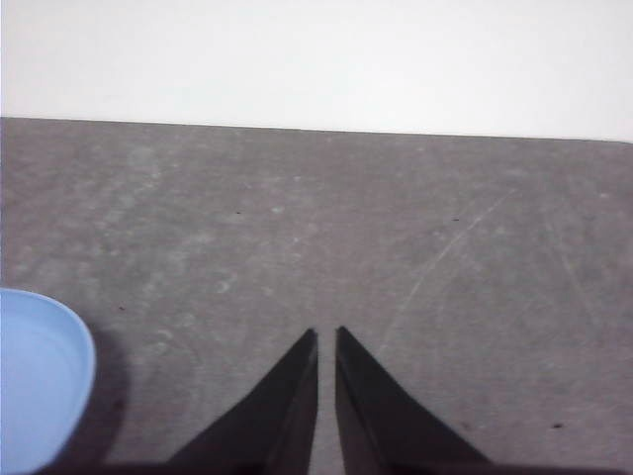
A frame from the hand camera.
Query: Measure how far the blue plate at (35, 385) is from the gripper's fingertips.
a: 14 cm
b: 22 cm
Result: b
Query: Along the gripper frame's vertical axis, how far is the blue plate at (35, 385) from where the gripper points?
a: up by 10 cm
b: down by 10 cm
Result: b
